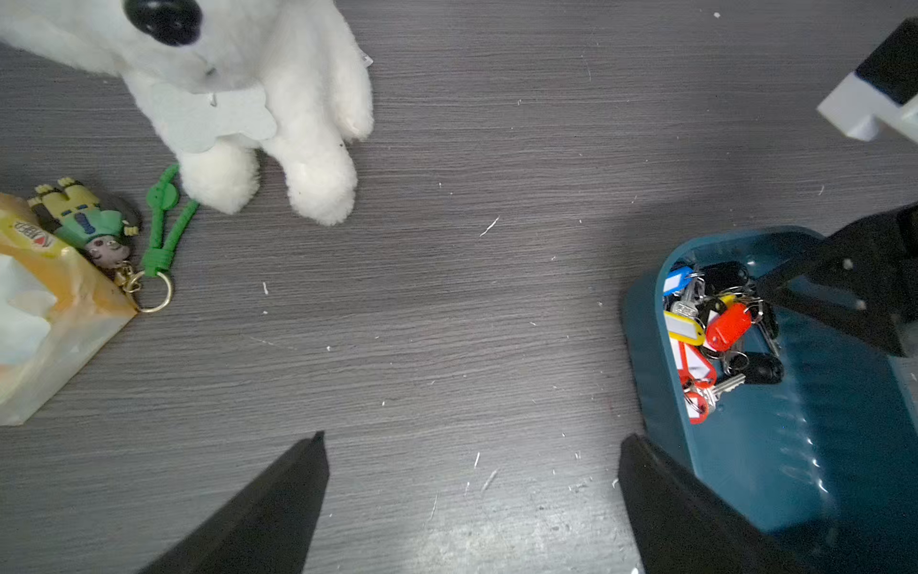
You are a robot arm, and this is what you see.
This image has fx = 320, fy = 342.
Operator: Which way should the red-tagged key at pixel (728, 327) be pushed to move it toward the middle of the photo, right or left?
Robot: left
Operator: If this photo were printed on thin paper and viewed through the back against a light, would the green-strapped keychain appear to the right or left of the red-tagged key at pixel (728, 327)?
Robot: right
Operator: Would an arrow drawn from the gripper pointing away from the green-strapped keychain aim to the left or right?
Robot: right
Operator: If the image were displayed upside down on a monitor, which of the green-strapped keychain or the small yellow-tagged key at pixel (686, 331) would a viewer see further up the screen?
Robot: the small yellow-tagged key
Operator: Holding the gripper still, which way must the small yellow-tagged key at pixel (686, 331) be shifted, right or left as the camera sees it, to end up at the gripper?
Robot: left
